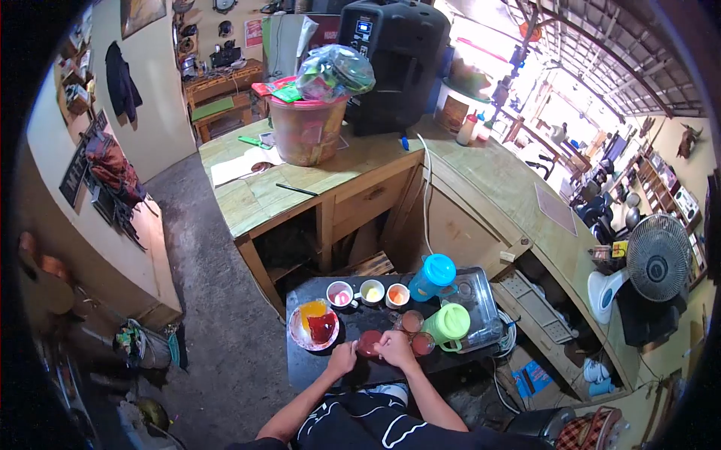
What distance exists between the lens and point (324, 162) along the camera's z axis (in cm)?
72.7

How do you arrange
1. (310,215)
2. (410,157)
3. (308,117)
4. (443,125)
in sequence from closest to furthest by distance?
1. (308,117)
2. (310,215)
3. (410,157)
4. (443,125)

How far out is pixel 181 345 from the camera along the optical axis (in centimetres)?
94.3

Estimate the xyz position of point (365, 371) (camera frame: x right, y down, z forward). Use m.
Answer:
(-0.015, 0.479, 0.653)

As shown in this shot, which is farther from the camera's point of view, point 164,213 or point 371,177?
point 164,213

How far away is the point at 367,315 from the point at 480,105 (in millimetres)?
985

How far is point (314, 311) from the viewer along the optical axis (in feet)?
2.238

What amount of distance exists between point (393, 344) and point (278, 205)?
0.477 metres

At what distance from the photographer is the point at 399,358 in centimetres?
47.9

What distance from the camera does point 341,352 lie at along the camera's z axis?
563 mm

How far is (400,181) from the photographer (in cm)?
99.0

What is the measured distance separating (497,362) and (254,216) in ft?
5.218

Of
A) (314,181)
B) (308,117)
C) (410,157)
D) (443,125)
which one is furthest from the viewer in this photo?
(443,125)

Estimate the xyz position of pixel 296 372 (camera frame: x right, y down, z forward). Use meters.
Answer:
(-0.237, 0.471, 0.610)

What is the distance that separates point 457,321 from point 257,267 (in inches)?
24.57

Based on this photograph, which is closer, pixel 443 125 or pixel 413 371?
pixel 413 371

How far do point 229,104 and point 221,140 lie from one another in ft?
6.084

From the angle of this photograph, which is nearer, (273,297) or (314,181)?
(314,181)

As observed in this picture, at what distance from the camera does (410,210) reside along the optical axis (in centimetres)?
108.4

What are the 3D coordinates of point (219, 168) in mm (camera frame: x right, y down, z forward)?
(-498, -190, 629)

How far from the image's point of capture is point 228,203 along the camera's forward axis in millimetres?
568

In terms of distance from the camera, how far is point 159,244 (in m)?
1.171

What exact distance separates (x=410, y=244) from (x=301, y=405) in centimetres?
90.4
